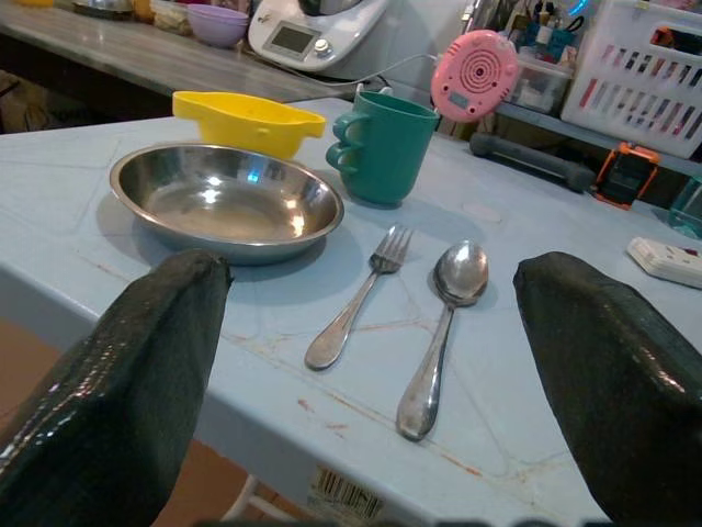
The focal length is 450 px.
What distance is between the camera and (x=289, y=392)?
8.06 inches

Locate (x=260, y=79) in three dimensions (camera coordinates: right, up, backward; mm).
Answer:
(-173, 339, -848)

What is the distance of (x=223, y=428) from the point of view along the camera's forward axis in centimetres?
19.9

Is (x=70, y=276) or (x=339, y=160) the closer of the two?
(x=70, y=276)

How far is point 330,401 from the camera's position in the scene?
0.206 metres

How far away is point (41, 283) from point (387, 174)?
0.911 ft

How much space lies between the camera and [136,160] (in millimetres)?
312

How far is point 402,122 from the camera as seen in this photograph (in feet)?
1.247

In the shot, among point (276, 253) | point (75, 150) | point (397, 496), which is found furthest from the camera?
point (75, 150)

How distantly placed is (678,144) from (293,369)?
0.768 meters

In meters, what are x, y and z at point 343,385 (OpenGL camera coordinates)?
(-0.004, -0.063, -0.217)

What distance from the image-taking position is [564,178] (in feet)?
2.312

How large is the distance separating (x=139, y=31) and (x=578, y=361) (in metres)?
1.171

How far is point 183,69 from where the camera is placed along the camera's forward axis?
30.42 inches

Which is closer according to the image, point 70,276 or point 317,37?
point 70,276

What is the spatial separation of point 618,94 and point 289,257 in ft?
2.214

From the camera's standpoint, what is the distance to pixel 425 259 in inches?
14.07

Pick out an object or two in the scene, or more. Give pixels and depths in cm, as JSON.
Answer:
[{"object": "spoon", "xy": [442, 329], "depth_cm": 27.7}]
